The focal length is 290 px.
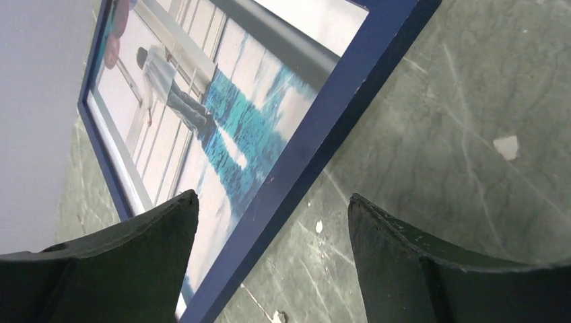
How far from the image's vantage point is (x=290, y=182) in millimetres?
183

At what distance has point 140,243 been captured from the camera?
0.09 metres

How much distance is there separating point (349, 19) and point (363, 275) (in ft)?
0.43

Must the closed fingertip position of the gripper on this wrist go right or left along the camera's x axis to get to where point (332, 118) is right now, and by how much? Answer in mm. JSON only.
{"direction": "right", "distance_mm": 33}

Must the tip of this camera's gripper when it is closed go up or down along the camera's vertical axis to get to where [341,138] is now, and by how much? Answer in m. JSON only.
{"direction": "up", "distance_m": 0.032}

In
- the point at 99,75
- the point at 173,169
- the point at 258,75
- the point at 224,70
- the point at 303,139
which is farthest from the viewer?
the point at 99,75

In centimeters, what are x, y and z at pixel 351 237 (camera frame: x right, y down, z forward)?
(3.2, 3.6, 14.0)

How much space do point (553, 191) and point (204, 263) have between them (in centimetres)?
23.3

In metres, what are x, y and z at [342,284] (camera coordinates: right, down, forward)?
(0.034, 0.073, 0.173)

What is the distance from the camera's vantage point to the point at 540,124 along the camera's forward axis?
116mm

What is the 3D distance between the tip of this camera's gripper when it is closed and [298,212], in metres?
0.05

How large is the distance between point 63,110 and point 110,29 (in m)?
0.24

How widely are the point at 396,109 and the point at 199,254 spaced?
0.649 ft

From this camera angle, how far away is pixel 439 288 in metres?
0.06

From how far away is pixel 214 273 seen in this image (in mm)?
232

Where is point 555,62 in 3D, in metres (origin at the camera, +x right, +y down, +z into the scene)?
(0.106, -0.040, 0.113)

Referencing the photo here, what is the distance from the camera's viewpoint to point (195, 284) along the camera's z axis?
0.839 ft

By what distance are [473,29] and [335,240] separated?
12.9 cm

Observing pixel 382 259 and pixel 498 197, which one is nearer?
pixel 382 259

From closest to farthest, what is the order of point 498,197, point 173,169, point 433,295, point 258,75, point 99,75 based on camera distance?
point 433,295 < point 498,197 < point 258,75 < point 173,169 < point 99,75

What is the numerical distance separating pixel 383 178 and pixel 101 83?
448 millimetres

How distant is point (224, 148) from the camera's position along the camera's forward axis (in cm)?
23.5

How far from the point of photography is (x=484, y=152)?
12.8 cm

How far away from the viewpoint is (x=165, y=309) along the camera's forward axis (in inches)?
4.31

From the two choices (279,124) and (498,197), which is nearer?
(498,197)

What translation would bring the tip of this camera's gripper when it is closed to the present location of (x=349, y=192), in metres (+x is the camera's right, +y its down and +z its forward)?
(0.044, 0.000, 0.022)

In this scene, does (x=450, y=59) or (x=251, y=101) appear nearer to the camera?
(x=450, y=59)
